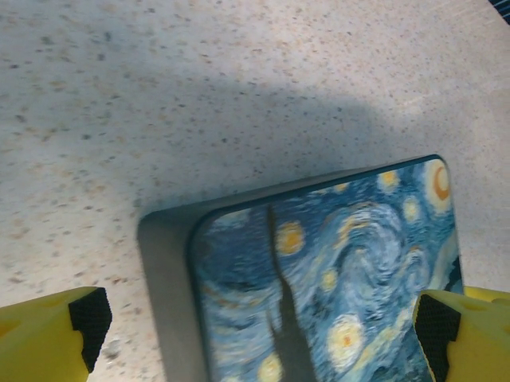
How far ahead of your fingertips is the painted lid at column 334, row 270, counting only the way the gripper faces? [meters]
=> 0.032 m
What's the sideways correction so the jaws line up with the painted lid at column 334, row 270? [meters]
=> 0.031 m right
